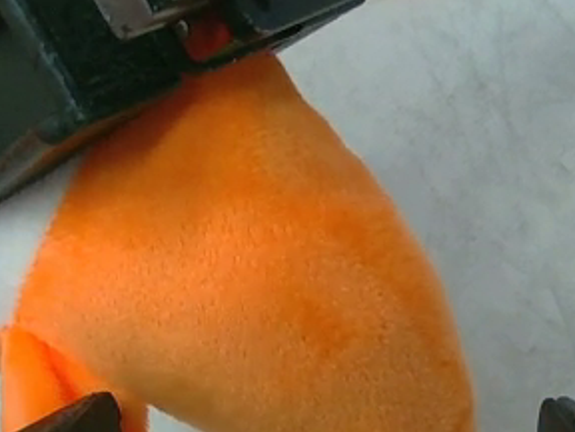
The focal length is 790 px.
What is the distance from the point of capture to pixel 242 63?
0.133 meters

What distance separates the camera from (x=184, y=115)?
128 millimetres

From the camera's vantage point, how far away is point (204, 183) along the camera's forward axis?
127mm

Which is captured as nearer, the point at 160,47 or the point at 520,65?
the point at 160,47

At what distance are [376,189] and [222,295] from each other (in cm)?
3.4

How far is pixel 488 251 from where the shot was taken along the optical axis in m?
0.367

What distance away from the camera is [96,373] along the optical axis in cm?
14.2

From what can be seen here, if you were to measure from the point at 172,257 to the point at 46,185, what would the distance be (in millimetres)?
30

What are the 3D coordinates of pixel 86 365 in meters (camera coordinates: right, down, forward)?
(-0.036, 0.027, 0.142)

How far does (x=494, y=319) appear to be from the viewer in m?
0.350

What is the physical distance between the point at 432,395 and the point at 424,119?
294 millimetres

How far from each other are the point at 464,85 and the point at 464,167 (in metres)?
0.050

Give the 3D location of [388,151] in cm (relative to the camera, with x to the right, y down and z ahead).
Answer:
(5.2, -3.2, 40.4)

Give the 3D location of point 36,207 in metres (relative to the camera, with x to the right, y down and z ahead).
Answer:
(-0.044, -0.001, 0.145)

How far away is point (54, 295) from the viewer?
0.467 ft

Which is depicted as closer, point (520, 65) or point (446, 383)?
point (446, 383)

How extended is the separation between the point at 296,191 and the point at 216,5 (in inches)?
1.33

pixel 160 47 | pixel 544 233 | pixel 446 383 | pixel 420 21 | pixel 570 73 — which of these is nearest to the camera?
pixel 160 47

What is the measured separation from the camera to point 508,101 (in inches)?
15.96

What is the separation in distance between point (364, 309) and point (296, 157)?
1.06 inches

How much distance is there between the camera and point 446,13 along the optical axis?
1.441 feet

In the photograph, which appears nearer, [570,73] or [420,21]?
[570,73]

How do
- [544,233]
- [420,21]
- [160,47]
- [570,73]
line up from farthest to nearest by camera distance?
[420,21] > [570,73] > [544,233] > [160,47]
